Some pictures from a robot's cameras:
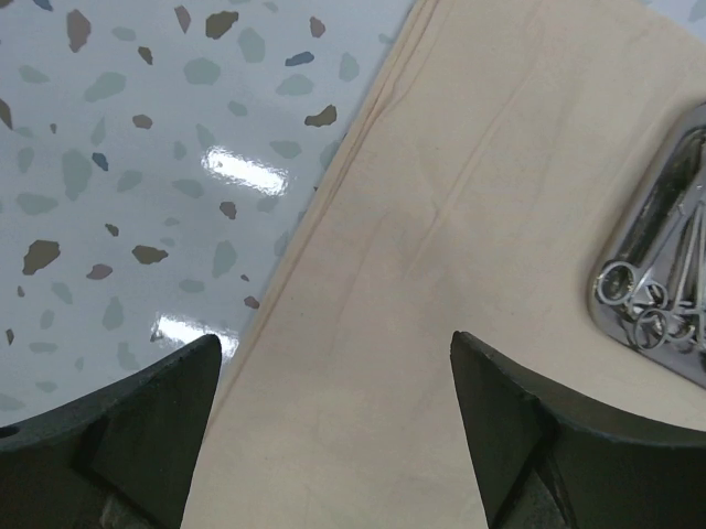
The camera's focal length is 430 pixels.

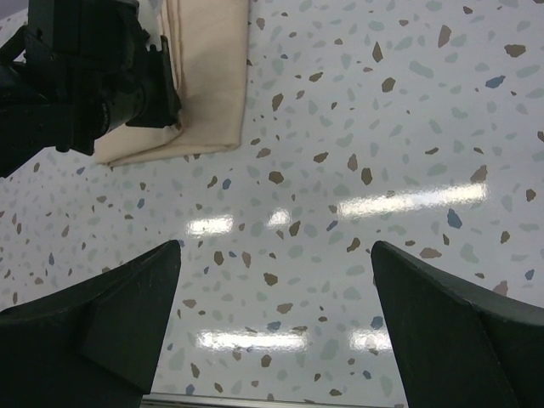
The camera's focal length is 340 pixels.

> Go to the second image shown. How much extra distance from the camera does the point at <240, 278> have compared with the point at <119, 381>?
~334 mm
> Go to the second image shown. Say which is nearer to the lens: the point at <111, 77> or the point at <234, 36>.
the point at <111, 77>
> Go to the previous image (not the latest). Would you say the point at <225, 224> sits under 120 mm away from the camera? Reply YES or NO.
NO
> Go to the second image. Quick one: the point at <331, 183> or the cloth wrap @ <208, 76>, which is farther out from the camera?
the cloth wrap @ <208, 76>
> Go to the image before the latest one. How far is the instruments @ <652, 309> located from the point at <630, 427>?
~251 mm
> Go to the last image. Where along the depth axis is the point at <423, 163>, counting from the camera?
~370 mm
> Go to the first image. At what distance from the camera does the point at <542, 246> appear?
~268 mm
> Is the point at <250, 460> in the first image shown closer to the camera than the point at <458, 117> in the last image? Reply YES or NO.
YES
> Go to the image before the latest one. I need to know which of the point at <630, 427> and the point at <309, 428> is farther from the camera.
the point at <309, 428>
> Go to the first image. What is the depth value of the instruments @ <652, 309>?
~275 mm
